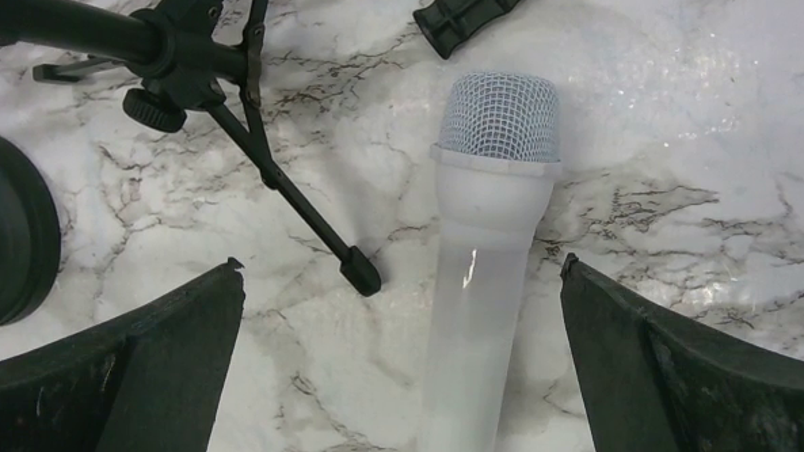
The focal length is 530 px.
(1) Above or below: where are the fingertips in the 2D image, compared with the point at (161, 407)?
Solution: Above
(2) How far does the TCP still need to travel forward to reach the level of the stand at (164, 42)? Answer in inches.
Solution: ~2.9 in
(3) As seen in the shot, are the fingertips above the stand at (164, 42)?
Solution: No
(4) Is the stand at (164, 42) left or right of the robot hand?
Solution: Left
